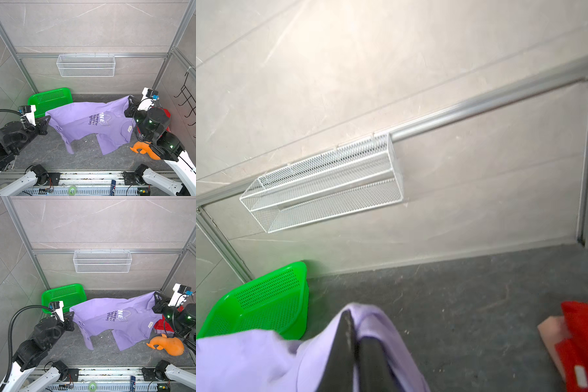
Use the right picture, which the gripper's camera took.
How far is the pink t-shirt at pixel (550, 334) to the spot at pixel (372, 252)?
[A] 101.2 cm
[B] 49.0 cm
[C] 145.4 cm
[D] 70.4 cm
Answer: [B] 49.0 cm
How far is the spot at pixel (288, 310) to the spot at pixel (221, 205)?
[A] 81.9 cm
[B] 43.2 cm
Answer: [B] 43.2 cm
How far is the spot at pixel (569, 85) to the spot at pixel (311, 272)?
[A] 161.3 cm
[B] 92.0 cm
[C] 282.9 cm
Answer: [B] 92.0 cm
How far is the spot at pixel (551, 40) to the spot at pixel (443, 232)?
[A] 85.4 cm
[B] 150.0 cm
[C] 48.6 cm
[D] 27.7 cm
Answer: [C] 48.6 cm
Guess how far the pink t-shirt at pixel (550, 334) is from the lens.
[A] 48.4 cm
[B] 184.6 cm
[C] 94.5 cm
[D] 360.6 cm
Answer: [A] 48.4 cm
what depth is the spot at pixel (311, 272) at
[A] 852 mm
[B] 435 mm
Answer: [A] 852 mm
